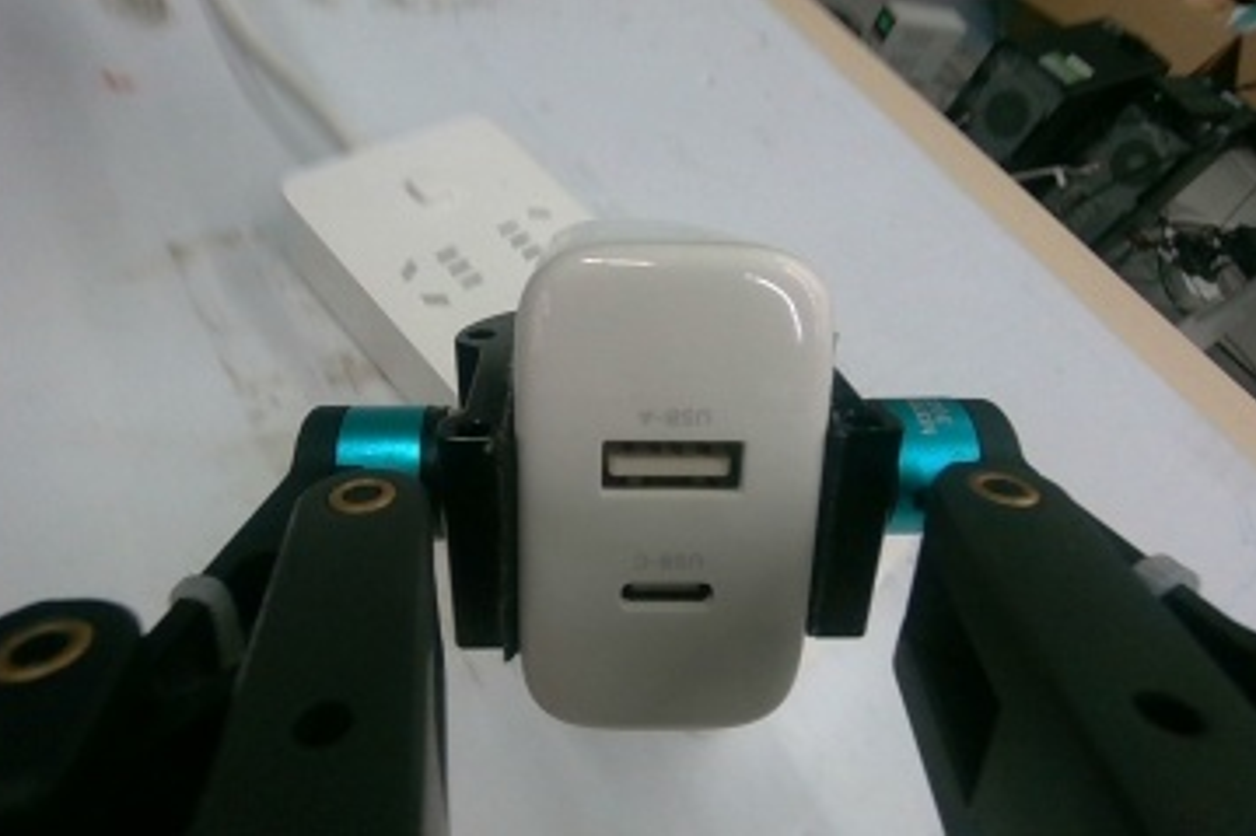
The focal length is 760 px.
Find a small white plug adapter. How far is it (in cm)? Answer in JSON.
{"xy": [673, 323], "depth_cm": 8.2}
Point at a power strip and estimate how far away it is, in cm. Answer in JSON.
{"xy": [432, 215], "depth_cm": 25.2}
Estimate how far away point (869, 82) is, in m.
0.436
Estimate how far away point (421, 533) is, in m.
0.072
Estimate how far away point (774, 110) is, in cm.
39.6
